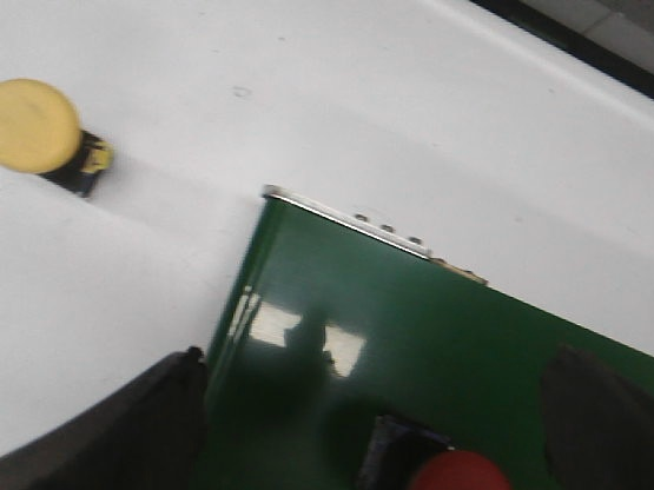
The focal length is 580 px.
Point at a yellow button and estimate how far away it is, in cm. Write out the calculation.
Location: (40, 130)
Endpoints: (41, 81), (41, 172)
Span in the image = 172 − 81 = 91 px
Actual span ≈ 3.6 cm
Distance = focal length × actual span ÷ span in the image = 580 × 3.6 ÷ 91 = 22.9 cm
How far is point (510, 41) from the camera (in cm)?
37.5
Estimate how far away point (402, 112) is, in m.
0.350
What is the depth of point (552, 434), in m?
0.113
